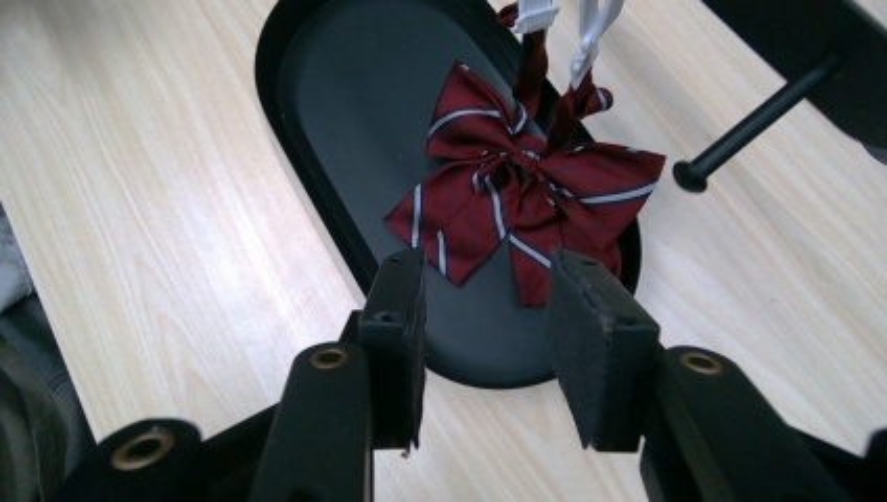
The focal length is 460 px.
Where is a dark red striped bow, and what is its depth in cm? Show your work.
Position in the image: (555, 199)
Edge pixels: (442, 167), (616, 244)
Size in the image = √((616 − 442)² + (244 − 167)²) = 190 px
Physical size ≈ 10.9 cm
Depth = focal length × physical size / size in the image = 460 × 10.9 / 190 = 26.4 cm
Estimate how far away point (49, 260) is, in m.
0.309
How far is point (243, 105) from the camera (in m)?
0.318
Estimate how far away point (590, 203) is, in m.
0.241
